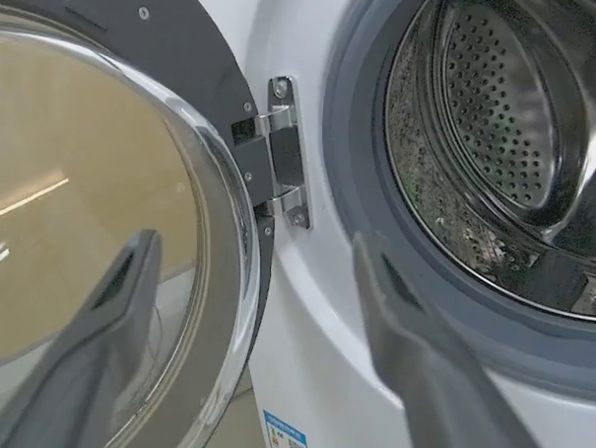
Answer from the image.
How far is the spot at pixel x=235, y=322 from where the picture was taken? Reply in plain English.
The range from the camera to the spot at pixel x=235, y=322 is 0.411 m.

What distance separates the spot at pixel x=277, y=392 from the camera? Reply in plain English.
Judging by eye, the spot at pixel x=277, y=392 is 0.571 m from the camera.

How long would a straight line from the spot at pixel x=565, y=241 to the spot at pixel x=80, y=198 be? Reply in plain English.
Going straight from the spot at pixel x=565, y=241 to the spot at pixel x=80, y=198 covers 0.635 m.

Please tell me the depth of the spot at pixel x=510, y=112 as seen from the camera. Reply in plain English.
The depth of the spot at pixel x=510, y=112 is 0.667 m.

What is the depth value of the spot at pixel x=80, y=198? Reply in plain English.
The spot at pixel x=80, y=198 has a depth from the camera of 0.307 m.

